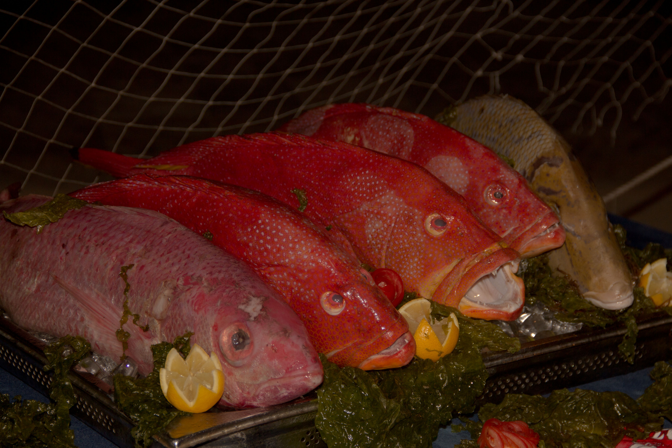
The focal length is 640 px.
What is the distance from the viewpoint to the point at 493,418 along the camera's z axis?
7.23ft

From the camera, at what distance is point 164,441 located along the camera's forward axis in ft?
5.80

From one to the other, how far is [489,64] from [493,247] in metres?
8.05

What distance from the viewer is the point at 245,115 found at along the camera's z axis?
747 cm

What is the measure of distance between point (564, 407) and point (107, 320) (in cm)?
167

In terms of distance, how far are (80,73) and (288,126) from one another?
18.6 feet

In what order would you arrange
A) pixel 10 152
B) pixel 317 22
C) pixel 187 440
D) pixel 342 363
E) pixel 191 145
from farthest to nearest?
pixel 317 22 > pixel 10 152 > pixel 191 145 > pixel 342 363 > pixel 187 440

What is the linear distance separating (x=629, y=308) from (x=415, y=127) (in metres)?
1.21

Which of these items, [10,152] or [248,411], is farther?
[10,152]

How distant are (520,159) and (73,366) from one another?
2051 mm

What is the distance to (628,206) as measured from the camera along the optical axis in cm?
669

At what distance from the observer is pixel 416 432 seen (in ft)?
6.91

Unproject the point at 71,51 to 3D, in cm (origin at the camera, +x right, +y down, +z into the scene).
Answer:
(-328, -215, 801)

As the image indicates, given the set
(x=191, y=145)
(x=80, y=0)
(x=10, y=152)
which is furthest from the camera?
(x=10, y=152)

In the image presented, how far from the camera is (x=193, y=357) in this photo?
73.7 inches

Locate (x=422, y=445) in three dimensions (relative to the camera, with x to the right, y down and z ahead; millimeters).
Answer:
(282, 724, 2104)

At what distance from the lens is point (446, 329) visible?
225 centimetres

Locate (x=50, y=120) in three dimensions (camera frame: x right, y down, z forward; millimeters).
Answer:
(-2974, -1075, 6719)

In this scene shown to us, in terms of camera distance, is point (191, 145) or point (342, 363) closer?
point (342, 363)

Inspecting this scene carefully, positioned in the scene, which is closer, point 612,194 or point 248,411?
point 248,411

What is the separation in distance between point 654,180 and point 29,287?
7.01 m

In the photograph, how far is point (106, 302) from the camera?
2086 millimetres

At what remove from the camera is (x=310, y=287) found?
2.05 m
